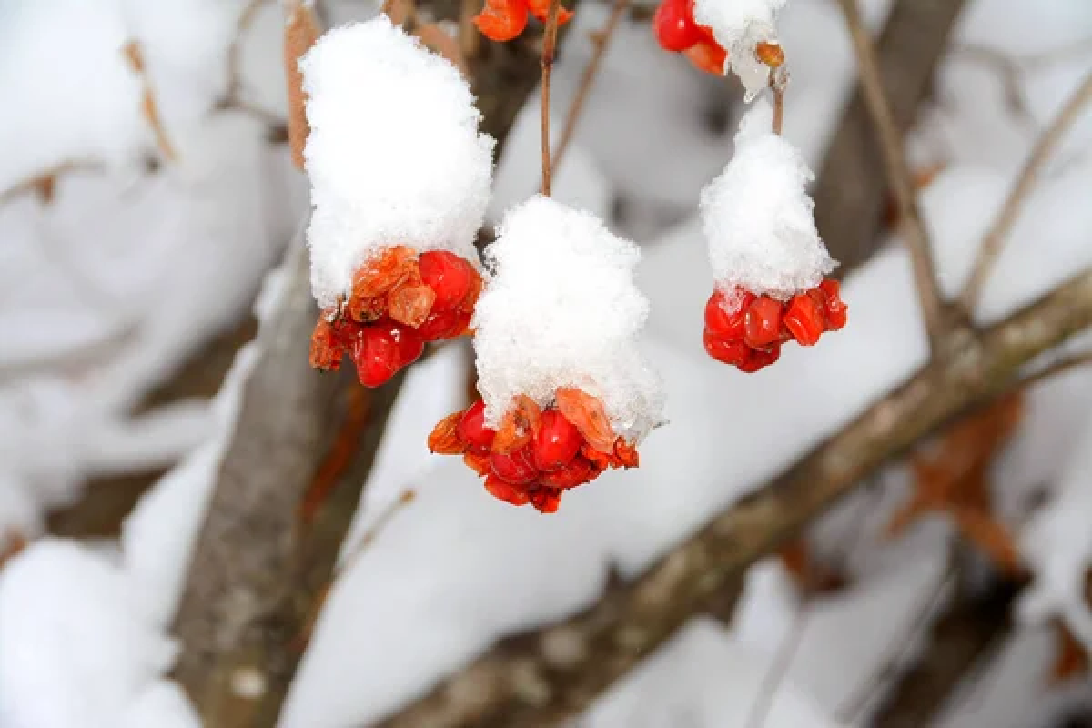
1. Width across the snow cap on berries at pixel (388, 153), please.
a) 20.2 centimeters b) 9.3 centimeters c) 4.3 centimeters d) 2.0 centimeters
d
2. Please tell me the depth of the snow cap on berries at pixel (388, 153) as seen from the camera.
a) 29.4 centimeters b) 115.8 centimeters c) 14.8 centimeters d) 58.3 centimeters
c
3. Measure the snow cap on berries at pixel (388, 153) for me, longest side.
a) 6.3 centimeters b) 1.4 centimeters c) 2.9 centimeters
c
